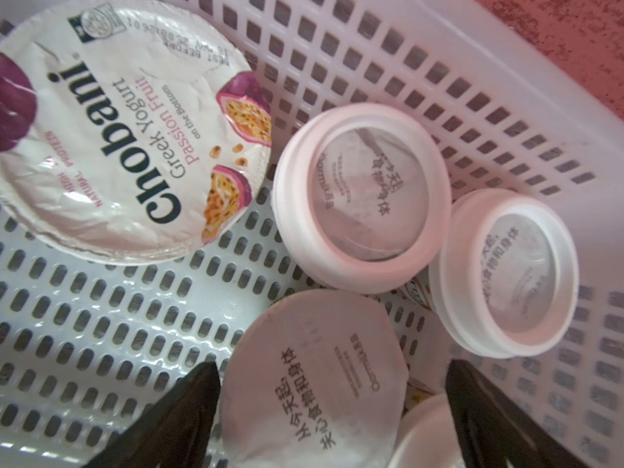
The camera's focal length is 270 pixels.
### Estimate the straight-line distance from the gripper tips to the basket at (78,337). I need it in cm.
roughly 13.7 centimetres

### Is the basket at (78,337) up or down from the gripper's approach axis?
down

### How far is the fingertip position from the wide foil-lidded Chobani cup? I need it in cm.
roughly 11.7 centimetres

